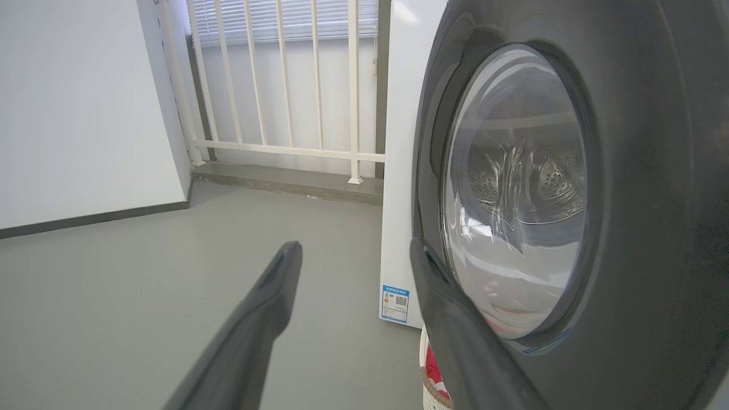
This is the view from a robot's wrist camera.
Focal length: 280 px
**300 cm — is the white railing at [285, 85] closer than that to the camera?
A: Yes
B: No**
A

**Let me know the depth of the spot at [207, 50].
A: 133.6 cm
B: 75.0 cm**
A

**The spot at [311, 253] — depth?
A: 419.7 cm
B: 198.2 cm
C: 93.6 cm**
C

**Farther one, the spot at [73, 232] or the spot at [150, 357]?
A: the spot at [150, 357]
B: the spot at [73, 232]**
B

